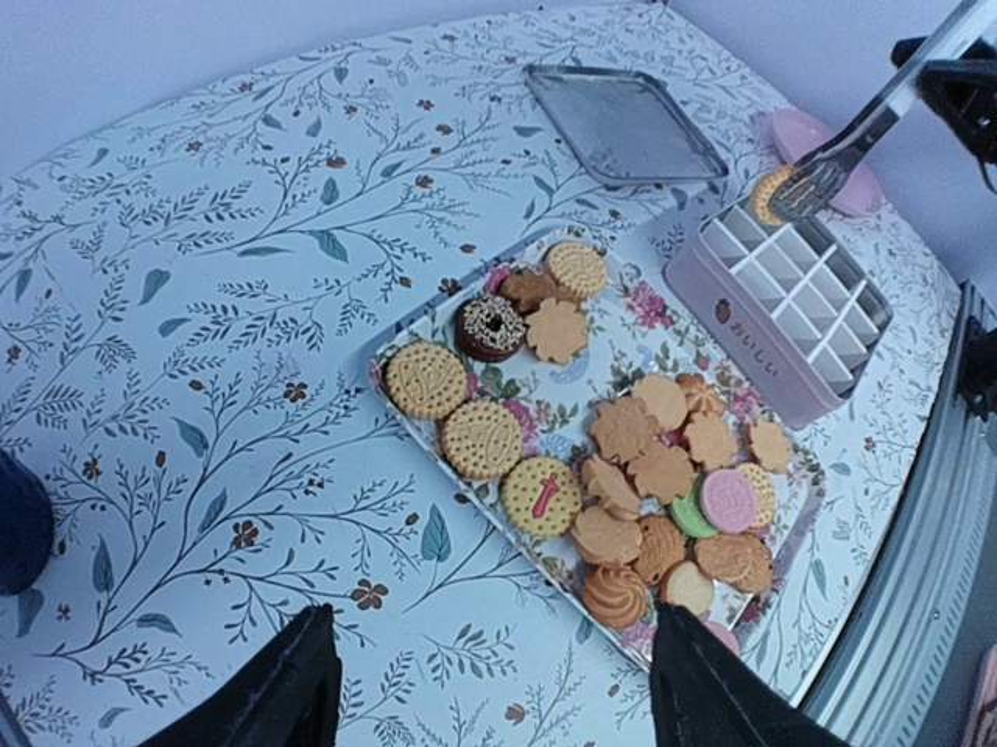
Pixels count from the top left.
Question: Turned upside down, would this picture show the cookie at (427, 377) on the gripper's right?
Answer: yes

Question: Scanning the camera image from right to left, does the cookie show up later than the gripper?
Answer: yes

